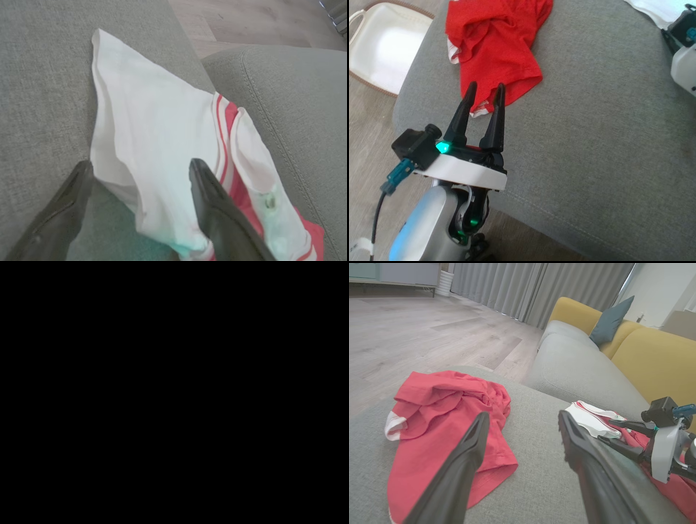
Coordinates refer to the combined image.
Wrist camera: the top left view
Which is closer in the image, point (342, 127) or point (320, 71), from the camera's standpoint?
point (342, 127)

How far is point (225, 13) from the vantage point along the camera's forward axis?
1.264 metres

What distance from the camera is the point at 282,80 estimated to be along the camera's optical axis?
0.390 metres

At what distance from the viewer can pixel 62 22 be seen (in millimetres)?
139

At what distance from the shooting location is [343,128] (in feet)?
1.368

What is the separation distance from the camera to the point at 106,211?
106 mm

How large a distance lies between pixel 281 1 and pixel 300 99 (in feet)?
6.346

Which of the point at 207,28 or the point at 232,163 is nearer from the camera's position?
the point at 232,163

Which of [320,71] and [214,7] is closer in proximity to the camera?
[320,71]

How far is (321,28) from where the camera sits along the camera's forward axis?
2.444 metres

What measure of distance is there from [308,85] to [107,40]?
1.227ft

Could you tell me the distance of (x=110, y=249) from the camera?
99 mm

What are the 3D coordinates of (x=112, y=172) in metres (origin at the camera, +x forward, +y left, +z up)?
(0.110, 0.029, -0.020)

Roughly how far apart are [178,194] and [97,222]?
4.4cm

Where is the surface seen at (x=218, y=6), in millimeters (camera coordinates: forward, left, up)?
(1249, -211, 600)

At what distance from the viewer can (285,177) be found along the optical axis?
1.129 feet

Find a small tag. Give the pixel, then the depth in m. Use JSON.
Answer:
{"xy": [269, 201], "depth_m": 0.141}

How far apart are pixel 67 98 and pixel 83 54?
35 mm
